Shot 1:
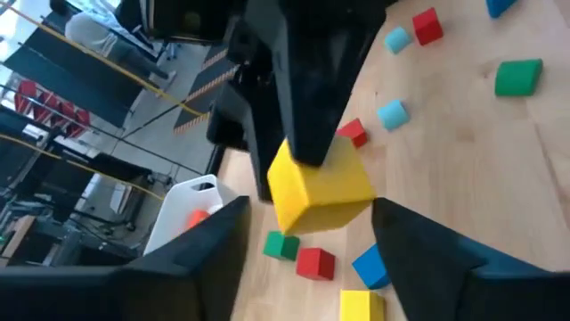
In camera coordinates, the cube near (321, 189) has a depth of 103 millimeters.
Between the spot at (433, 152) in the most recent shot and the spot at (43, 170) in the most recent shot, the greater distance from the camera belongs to the spot at (43, 170) in the most recent shot.
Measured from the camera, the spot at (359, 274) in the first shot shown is 278 millimeters away.
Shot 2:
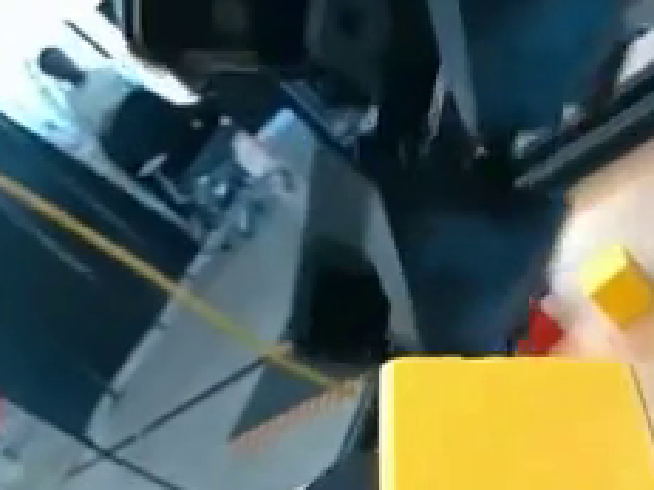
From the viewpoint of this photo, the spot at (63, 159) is 5081 millimeters away.
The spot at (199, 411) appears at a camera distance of 4186 millimeters.
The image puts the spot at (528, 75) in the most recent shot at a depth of 134 millimeters.
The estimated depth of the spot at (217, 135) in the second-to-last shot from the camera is 214 millimeters.
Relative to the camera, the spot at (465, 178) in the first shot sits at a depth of 278 millimeters.
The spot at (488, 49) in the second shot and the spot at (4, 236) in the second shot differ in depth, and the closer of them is the spot at (488, 49) in the second shot.
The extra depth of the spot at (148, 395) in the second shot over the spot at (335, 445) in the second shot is 2251 millimeters.
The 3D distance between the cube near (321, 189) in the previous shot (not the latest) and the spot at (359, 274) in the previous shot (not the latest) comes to 208 millimeters.
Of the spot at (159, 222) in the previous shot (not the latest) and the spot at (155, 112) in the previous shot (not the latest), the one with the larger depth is the spot at (155, 112) in the previous shot (not the latest).
